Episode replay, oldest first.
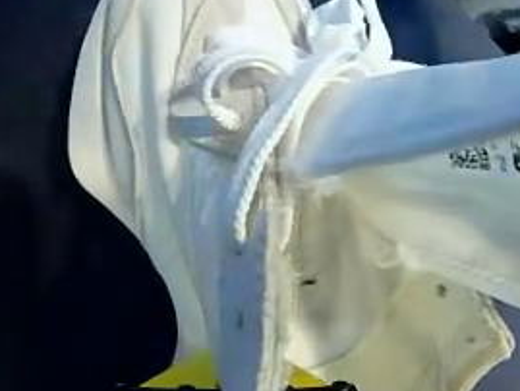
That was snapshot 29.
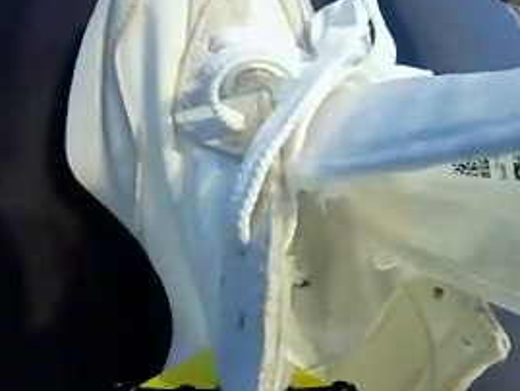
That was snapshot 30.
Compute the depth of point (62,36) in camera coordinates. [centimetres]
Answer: Roughly 17.7 cm.
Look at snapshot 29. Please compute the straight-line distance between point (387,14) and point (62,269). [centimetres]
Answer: Roughly 35.3 cm.
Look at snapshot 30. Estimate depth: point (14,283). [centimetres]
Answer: Roughly 14.6 cm.
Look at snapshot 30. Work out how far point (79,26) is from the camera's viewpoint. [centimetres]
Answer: Roughly 18.3 cm.
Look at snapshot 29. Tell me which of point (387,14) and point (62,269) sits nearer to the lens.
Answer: Point (62,269).
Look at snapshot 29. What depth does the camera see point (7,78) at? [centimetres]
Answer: Roughly 18.3 cm.
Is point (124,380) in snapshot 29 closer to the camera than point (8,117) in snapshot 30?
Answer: Nope.
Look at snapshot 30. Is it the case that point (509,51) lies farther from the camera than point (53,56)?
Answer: Yep.
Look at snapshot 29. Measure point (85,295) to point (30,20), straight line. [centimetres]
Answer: Roughly 15.8 cm.
